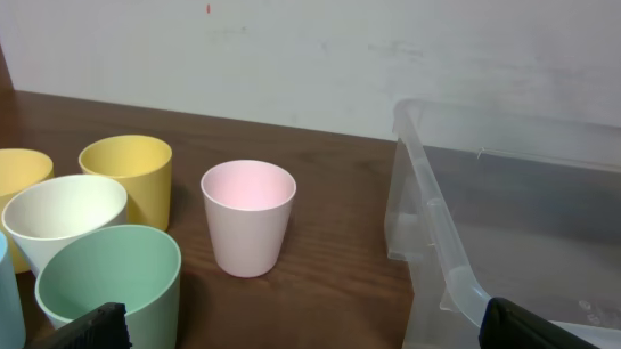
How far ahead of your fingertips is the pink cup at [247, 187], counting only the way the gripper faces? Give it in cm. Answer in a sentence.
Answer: Ignoring sideways offset, the pink cup at [247, 187] is ahead of the fingertips along the gripper's axis by 23.7 cm.
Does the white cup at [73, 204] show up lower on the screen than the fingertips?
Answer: No.
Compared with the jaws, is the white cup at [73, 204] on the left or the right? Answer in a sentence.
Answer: To bring the tool in line with the white cup at [73, 204], nudge it left.
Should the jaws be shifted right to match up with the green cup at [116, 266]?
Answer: No.
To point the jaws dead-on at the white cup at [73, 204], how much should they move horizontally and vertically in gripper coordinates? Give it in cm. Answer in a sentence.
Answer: The alignment correction needed for the white cup at [73, 204] in gripper coordinates is 17.8 cm left and 6.7 cm down.
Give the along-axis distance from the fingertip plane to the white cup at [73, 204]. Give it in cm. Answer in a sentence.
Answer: The forward offset of the white cup at [73, 204] from the gripper's fingertips along the gripper's pointing direction is 18.5 cm.
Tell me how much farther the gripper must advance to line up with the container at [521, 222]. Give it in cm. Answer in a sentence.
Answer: Looking down the gripper's axis, the fingertips are behind the container at [521, 222] by 29.1 cm.
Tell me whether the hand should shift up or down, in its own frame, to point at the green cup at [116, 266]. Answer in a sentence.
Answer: In the end effector's frame, the vertical direction toward the green cup at [116, 266] is down.
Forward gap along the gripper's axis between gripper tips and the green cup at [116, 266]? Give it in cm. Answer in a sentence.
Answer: Measured along the approach axis, the fingertips are short of the green cup at [116, 266] by 13.3 cm.
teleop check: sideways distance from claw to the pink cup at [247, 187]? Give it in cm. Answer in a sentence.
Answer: The lateral move that lines the hand up with the pink cup at [247, 187] is 4.6 cm left.
